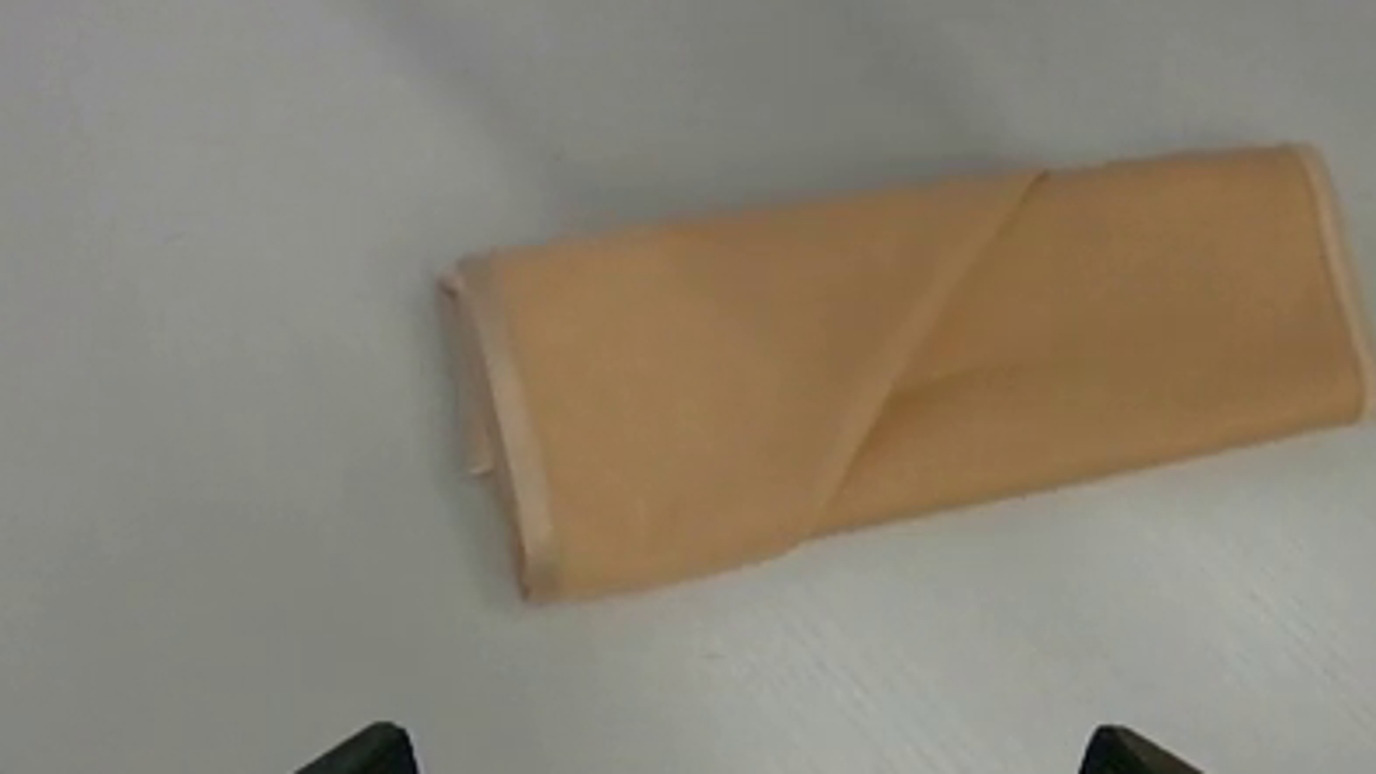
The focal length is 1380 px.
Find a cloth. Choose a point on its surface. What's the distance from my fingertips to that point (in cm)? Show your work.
Where the fingertips would meet: at (742, 757), depth ≈ 14.9 cm
Cloth: at (712, 390), depth ≈ 37.8 cm
Forward = object depth − fingertip depth = 37.8 − 14.9 = 22.9 cm
Right of the fingertips ≈ -1.3 cm
Down from the fingertips ≈ -7.3 cm
Straight-line distance = √(forward² + right² + down²) = √(22.9² + (-1.3)² + (-7.3)²) = 24.1 cm
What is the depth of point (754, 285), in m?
0.38
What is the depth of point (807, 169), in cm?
40.9
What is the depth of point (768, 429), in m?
0.38
